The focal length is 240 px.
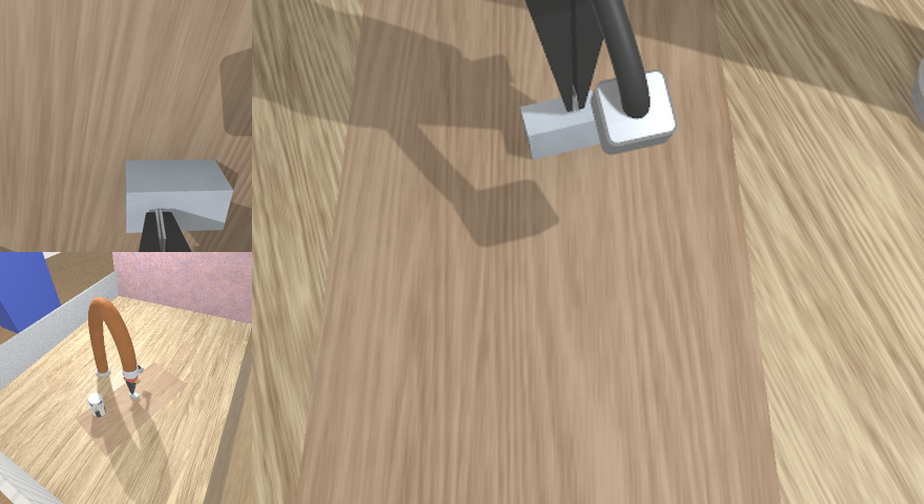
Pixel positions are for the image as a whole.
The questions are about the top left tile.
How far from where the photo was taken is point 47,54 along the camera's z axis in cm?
9.9

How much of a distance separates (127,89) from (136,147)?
3.0cm

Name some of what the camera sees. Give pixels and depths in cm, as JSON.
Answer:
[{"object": "block", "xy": [177, 192], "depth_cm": 10.1}]

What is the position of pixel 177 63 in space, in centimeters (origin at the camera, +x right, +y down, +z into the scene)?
(2.2, -2.7, 10.1)

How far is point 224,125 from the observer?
11.4 centimetres

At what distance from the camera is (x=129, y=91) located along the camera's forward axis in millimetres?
106

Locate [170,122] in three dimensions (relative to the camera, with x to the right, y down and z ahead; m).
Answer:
(0.021, -0.002, 0.113)

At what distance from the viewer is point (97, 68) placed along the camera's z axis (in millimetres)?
101

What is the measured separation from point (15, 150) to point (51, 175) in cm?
2.1

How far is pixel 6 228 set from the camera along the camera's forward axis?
140mm

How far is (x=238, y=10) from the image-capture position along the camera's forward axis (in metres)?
0.092

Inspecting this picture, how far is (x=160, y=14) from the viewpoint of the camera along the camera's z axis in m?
0.093

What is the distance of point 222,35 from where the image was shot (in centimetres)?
9.6
